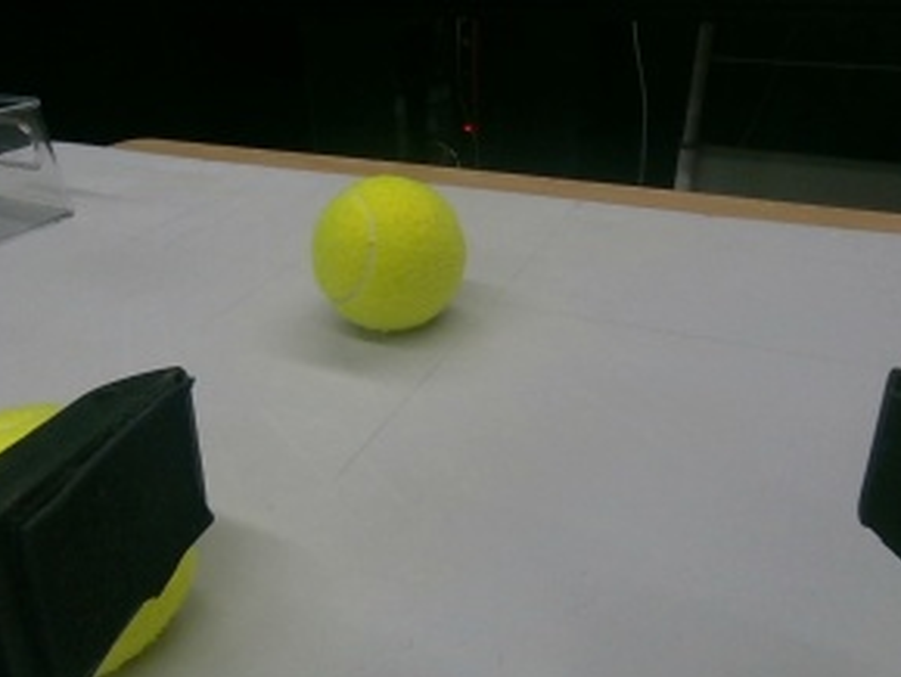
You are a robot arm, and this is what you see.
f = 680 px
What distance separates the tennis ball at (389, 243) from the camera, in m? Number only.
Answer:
0.263
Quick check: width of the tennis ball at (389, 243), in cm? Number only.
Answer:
6.1
